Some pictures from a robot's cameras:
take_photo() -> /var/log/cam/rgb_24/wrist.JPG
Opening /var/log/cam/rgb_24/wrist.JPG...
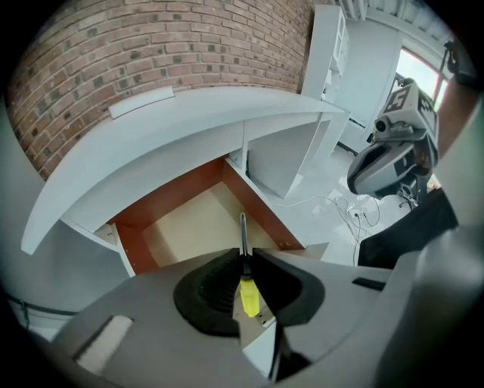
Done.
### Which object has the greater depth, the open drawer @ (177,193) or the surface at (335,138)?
The surface at (335,138) is further away.

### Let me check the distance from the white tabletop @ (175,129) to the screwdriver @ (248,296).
I get 0.179m.

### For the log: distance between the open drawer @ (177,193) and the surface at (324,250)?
Roughly 0.319m.

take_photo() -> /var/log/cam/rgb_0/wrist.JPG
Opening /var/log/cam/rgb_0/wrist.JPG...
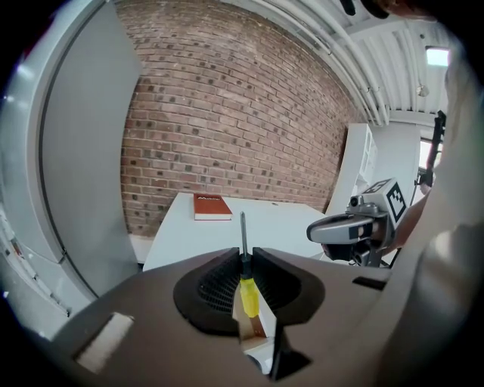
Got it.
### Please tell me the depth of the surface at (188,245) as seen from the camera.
0.319m or so.

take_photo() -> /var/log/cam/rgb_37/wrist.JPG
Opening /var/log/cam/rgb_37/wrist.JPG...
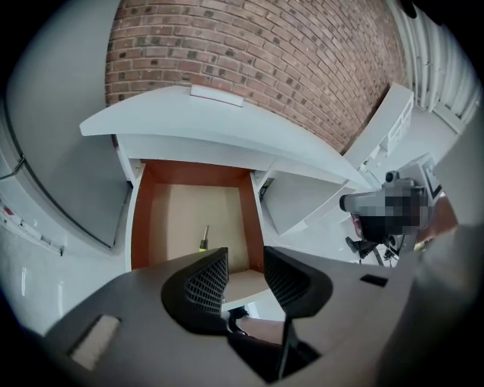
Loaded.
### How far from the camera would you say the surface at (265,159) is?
Its depth is about 0.250m.

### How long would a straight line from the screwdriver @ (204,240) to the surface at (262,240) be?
roughly 0.155m

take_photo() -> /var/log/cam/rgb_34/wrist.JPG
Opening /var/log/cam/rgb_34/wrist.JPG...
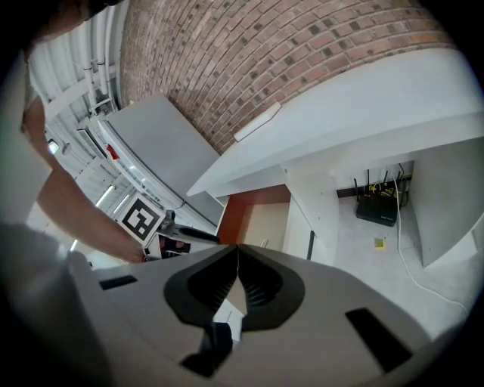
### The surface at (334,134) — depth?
It's about 0.067m away.

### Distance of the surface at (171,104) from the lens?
Roughly 0.736m from the viewpoint.

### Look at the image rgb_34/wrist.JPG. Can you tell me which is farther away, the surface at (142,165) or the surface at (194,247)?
That would be the surface at (142,165).

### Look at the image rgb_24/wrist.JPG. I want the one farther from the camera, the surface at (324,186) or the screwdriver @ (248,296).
The surface at (324,186) is further.

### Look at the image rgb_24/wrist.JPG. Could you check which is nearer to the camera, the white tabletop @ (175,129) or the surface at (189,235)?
The white tabletop @ (175,129) is closer to the camera.

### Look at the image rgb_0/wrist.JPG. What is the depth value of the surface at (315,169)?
Its depth is about 1.133m.

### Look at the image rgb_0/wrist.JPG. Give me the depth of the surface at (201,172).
About 0.732m.

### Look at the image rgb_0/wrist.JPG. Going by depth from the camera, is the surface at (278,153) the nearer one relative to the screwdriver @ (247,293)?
no

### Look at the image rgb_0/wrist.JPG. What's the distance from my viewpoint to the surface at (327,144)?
It's about 1.103m away.

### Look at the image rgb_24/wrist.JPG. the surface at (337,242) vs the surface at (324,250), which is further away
The surface at (337,242) is more distant.

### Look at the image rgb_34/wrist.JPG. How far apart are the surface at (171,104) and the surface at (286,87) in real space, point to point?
It comes to 0.884m.

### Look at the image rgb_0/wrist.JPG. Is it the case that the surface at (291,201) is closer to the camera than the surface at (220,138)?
no

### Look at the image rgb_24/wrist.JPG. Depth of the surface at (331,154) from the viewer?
I'd say 1.573m.

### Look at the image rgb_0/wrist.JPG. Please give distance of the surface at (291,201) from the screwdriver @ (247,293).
It's about 1.146m.

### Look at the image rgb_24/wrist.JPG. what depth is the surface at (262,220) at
Around 0.285m.

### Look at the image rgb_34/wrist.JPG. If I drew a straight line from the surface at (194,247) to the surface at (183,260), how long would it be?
I get 0.150m.

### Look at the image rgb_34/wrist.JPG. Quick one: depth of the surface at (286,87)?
Around 0.446m.

